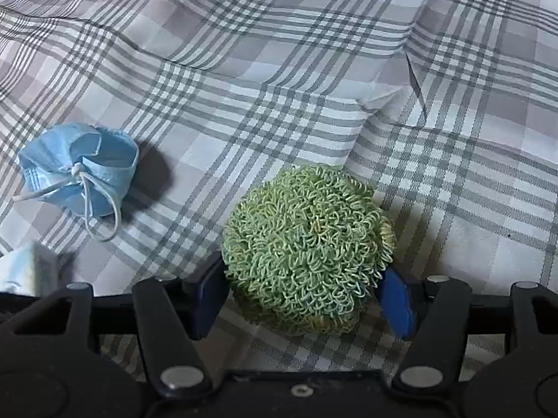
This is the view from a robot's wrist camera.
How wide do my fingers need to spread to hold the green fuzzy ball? 4.9 cm.
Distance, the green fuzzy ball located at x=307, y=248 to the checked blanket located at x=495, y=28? 23.6 cm.
